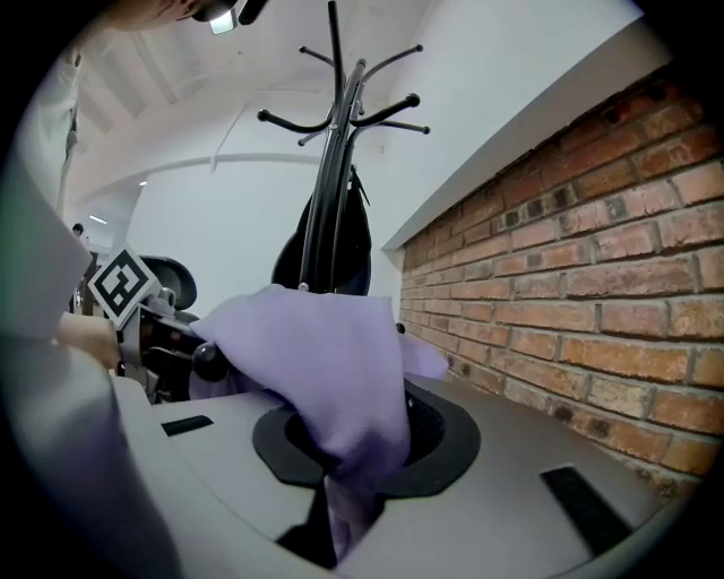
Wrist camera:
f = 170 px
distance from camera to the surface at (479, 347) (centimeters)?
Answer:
Around 40.0 centimeters
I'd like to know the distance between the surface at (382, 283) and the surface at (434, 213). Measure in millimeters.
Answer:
Around 537 millimeters
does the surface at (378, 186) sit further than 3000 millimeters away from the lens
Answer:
No
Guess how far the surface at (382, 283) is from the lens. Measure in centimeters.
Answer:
Around 101.9 centimeters
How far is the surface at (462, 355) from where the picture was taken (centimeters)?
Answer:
Around 45.6 centimeters
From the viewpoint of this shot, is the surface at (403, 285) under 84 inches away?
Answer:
Yes
